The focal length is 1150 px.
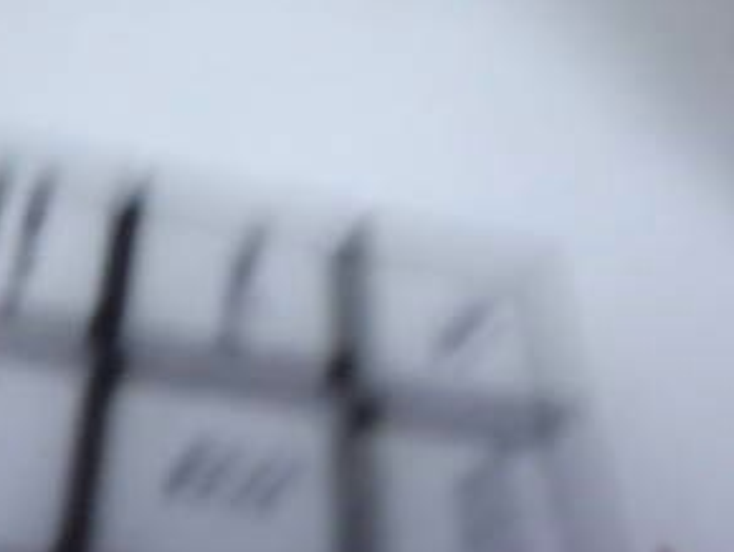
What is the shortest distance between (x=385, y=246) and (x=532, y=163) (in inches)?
1.66

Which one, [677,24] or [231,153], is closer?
[231,153]

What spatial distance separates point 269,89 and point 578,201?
59 mm

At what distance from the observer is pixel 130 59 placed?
0.194 meters

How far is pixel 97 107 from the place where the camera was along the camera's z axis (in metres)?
0.183

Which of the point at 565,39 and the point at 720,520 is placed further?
the point at 565,39

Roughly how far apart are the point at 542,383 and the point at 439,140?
5.3 cm

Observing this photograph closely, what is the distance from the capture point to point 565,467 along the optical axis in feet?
0.547

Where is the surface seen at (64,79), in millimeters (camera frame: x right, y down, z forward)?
(-50, -32, 185)

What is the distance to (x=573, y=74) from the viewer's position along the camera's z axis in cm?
23.6

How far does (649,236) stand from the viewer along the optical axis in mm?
208

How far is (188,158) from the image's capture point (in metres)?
0.182

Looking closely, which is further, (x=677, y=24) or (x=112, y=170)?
(x=677, y=24)

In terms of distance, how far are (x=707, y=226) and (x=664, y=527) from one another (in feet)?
0.231

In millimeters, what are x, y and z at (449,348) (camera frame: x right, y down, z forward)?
(12, 11, 174)

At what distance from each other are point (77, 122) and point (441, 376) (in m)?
0.070

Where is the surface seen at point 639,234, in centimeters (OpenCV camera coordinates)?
(4.8, -0.8, 20.8)

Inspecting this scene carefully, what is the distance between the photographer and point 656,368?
186mm

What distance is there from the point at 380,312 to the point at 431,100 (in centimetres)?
5.7

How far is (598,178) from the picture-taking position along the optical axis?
0.705 feet

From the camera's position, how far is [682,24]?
0.864 feet
